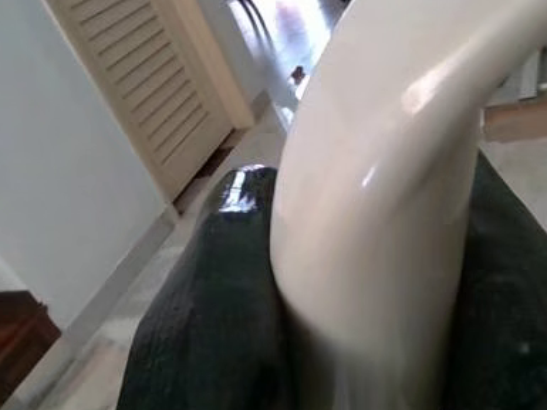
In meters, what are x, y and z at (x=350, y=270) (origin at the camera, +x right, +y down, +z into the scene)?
(0.008, 0.006, 0.057)

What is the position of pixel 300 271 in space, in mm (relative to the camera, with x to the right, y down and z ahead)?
(3, 7, 59)

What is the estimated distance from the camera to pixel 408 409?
2.69 inches

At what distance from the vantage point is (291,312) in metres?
0.062

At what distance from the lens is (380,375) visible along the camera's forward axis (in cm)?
6.4

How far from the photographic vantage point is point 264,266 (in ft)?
0.204

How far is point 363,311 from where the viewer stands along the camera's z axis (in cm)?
5.9

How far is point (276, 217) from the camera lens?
62mm

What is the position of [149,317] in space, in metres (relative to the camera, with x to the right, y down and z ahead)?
(-0.013, 0.012, 0.062)

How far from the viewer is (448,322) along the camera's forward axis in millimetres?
63

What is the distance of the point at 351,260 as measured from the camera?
0.057 m

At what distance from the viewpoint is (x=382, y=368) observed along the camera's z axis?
0.063 meters
